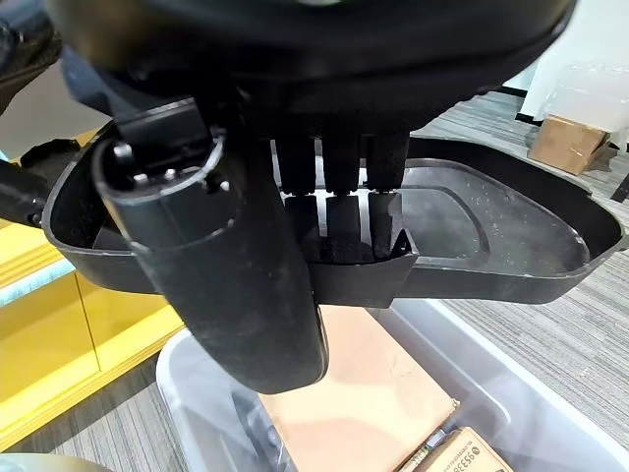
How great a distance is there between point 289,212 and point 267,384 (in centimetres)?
5.7

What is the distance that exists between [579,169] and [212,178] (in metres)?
1.729

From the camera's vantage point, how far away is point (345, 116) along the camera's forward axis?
0.061 m

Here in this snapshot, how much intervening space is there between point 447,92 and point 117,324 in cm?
87.9

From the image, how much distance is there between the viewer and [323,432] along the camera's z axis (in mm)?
460

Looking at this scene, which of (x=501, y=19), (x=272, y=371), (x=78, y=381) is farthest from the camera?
(x=78, y=381)

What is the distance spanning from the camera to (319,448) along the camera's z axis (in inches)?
17.50

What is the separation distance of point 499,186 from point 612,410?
897mm

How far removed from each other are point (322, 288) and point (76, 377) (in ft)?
2.665

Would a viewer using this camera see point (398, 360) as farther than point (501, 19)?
Yes

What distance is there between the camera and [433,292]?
0.131m

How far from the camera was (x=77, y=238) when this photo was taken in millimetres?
136

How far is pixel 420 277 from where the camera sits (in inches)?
4.83

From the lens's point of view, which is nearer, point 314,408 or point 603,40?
point 314,408

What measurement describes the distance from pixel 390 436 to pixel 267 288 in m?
0.483

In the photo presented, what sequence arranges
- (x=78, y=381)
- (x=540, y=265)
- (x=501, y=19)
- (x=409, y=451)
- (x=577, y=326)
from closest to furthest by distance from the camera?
(x=501, y=19) → (x=540, y=265) → (x=409, y=451) → (x=78, y=381) → (x=577, y=326)

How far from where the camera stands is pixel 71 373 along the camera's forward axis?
660 millimetres

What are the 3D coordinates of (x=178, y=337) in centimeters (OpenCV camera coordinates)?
(-21.3, 14.6, 46.4)

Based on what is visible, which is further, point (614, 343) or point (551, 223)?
point (614, 343)

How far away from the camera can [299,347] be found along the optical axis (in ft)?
0.279

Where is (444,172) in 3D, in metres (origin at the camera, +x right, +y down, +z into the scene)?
(0.103, -0.057, 0.235)

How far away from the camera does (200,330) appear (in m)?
0.074

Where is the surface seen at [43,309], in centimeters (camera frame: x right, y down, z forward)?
(-71.5, 17.1, 77.7)
